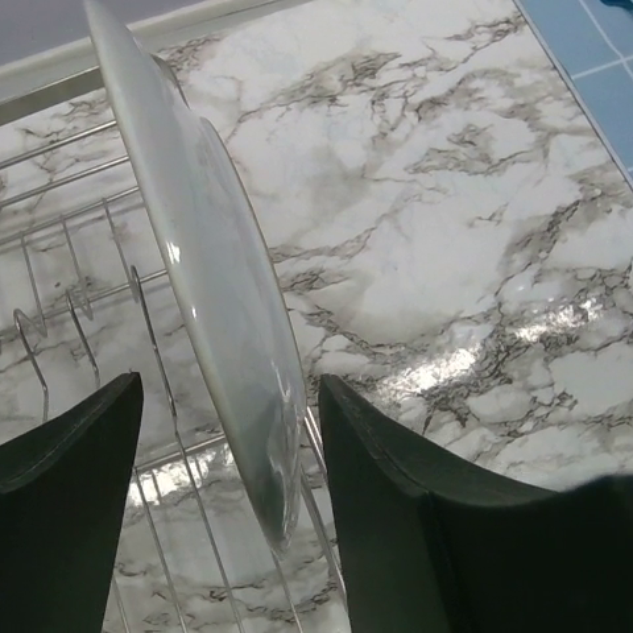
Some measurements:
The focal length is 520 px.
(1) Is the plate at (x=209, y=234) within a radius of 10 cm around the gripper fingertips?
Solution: yes
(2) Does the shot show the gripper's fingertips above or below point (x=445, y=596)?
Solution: above
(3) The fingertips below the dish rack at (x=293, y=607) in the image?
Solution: no
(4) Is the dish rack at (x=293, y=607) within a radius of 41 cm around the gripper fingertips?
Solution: yes
